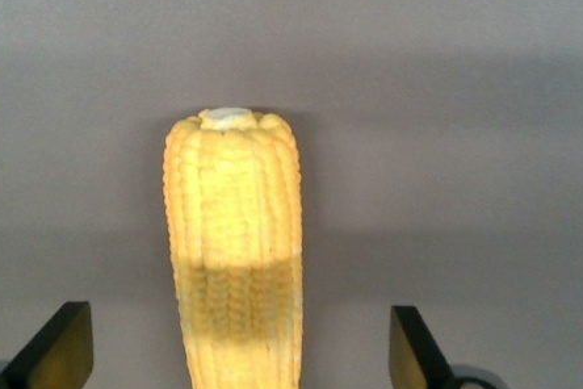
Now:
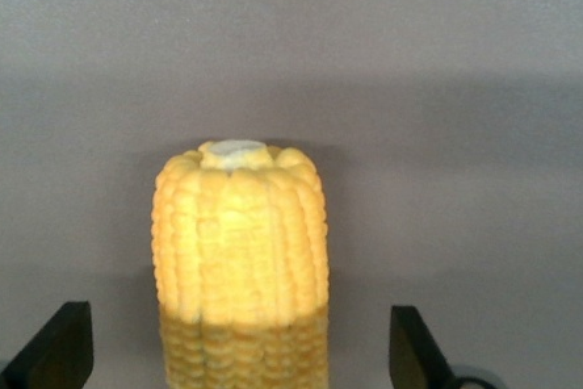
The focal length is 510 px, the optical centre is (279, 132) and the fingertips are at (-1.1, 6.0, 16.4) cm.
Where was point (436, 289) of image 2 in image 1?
[412, 239]
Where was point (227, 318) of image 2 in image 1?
[223, 243]
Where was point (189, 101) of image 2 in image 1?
[190, 77]
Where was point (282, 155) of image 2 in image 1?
[264, 119]
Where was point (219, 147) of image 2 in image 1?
[215, 113]
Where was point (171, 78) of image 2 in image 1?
[175, 58]
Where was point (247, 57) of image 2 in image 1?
[238, 40]
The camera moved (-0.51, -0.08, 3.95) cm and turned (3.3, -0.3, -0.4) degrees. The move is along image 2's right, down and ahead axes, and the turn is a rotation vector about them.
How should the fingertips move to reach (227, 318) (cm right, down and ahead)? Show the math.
Match in image 1: (223, 243)
Lens distortion: small
With the camera's turn undone = (223, 243) rotated by (-3.3, 0.3, 0.4) degrees = (224, 274)
Disparity in y = 274 - 318 = -44 px
Pixels from centre = 274 - 132 = 142 px
Depth = (focal length * move down - pixels from centre * move ahead) / disparity = (510 * (-0.08) - 142 * 3.95) / (-44) = (-40.8 - 560.9) / (-44) = -601.7 / (-44) = 13.7 cm
Right of the camera = (x - centre x) * depth / focal length = (227 - 279) * 13.7 / 510 = -1.4 cm
Down from the camera = (y - centre y) * depth / focal length = (318 - 132) * 13.7 / 510 = 5.0 cm
Offset = (right, down, depth) - fingertips = (-1.4, 5.0, 13.7) - (-1.1, 6.0, 16.4) = (-0.3, -1.0, -2.7) cm
Between the fingers? maybe
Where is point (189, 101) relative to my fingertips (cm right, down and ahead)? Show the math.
Match in image 1: (190, 77)
Lens distortion: small
With the camera's turn undone = (190, 77) rotated by (-3.3, 0.3, 0.4) degrees = (193, 106)
Disparity in y = 106 - 101 = 5 px, too small to triangulate
Depth: about 16.9 cm
Right of the camera = (x - centre x) * depth / focal length = (189 - 279) * 16.9 / 510 = -3.0 cm
Down from the camera = (y - centre y) * depth / focal length = (101 - 132) * 16.9 / 510 = -1.0 cm
Offset = (right, down, depth) - fingertips = (-3.0, -1.0, 16.9) - (-1.1, 6.0, 16.4) = (-1.9, -7.0, 0.5) cm
Between the fingers? no
